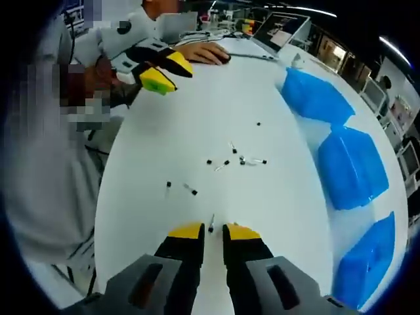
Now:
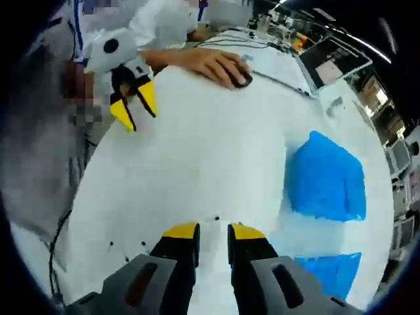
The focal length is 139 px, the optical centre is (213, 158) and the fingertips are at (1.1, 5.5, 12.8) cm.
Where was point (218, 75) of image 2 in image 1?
[207, 57]
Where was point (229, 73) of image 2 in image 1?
[214, 53]
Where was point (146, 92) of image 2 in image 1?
[176, 58]
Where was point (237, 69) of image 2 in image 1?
[219, 49]
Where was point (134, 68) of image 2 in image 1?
[150, 45]
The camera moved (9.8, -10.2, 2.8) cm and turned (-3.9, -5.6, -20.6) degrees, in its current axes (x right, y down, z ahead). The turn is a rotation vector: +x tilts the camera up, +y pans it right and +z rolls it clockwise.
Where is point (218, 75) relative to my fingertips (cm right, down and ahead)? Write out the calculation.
Same point in image 1: (207, 57)
Lens distortion: too large to triangulate
Estimated depth ~ 24.6 cm
Right of the camera ~ 1.1 cm
Down from the camera ~ -16.9 cm
Offset = (right, down, depth) - fingertips = (1.1, -16.9, 24.6) - (1.1, 5.5, 12.8) = (0.0, -22.4, 11.8) cm
Between the fingers? no
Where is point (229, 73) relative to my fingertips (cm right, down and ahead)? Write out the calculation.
Same point in image 1: (214, 53)
Lens distortion: too large to triangulate
Estimated depth ~ 24.7 cm
Right of the camera ~ 3.2 cm
Down from the camera ~ -17.8 cm
Offset = (right, down, depth) - fingertips = (3.2, -17.8, 24.7) - (1.1, 5.5, 12.8) = (2.1, -23.3, 11.9) cm
Between the fingers? no
